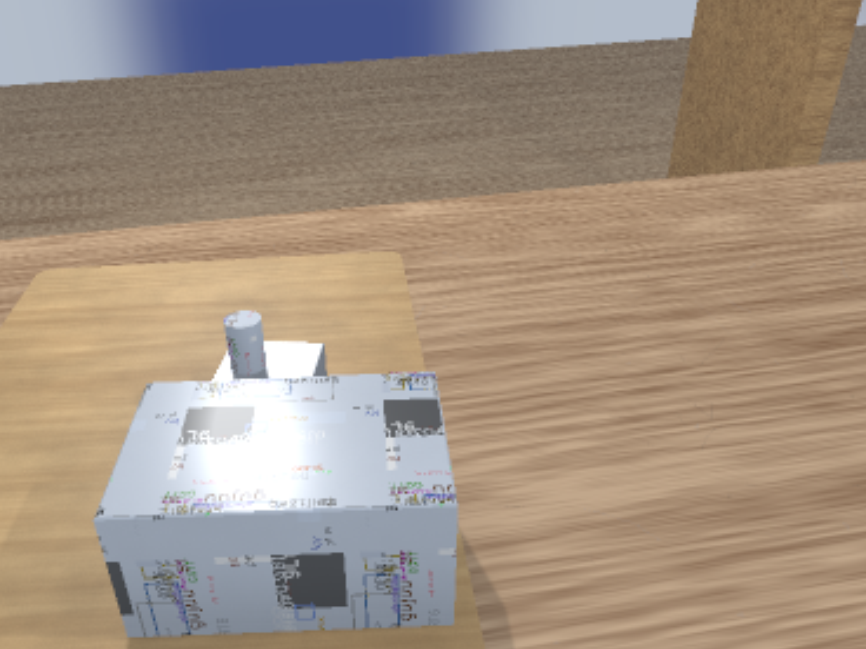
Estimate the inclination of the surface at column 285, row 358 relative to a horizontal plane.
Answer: 0°
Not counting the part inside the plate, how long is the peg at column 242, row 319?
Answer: 26 mm
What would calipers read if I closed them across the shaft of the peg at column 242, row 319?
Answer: 18 mm
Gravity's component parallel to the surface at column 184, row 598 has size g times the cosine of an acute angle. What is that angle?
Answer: 0°
